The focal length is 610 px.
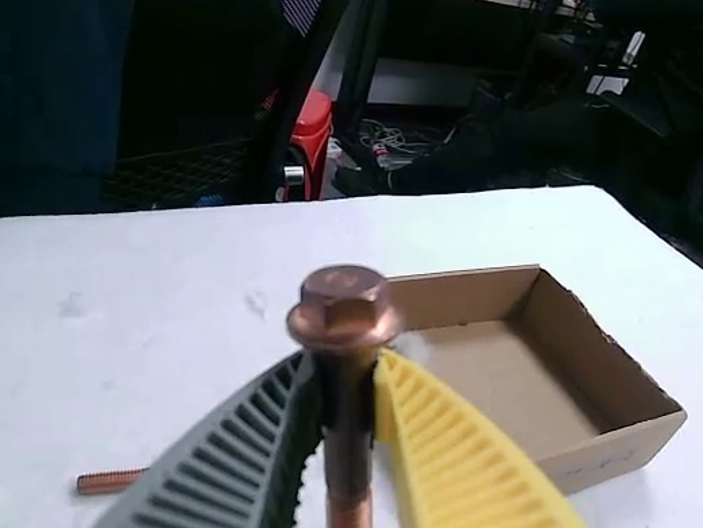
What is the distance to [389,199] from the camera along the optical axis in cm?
59.0

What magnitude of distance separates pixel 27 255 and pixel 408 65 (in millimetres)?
1826

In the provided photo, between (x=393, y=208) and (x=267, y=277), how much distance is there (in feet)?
0.573

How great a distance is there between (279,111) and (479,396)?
430 millimetres

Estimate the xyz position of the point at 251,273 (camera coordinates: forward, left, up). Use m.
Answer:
(0.447, 0.073, -0.007)

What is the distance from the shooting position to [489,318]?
1.475ft

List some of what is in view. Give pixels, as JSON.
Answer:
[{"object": "stray bolt", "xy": [115, 481]}]

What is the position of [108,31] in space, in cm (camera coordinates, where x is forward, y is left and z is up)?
(42.2, 16.3, 15.6)

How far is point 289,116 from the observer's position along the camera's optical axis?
27.50 inches

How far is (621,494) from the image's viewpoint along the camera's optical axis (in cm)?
34.7

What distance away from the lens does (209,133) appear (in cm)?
64.9

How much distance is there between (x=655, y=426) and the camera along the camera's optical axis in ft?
1.100

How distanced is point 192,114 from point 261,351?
0.319m

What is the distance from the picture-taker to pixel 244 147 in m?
0.706

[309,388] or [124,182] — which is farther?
[124,182]

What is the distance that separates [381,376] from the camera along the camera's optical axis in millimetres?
114

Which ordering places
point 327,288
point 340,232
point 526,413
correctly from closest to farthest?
point 327,288 < point 526,413 < point 340,232

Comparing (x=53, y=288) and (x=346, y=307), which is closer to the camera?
(x=346, y=307)
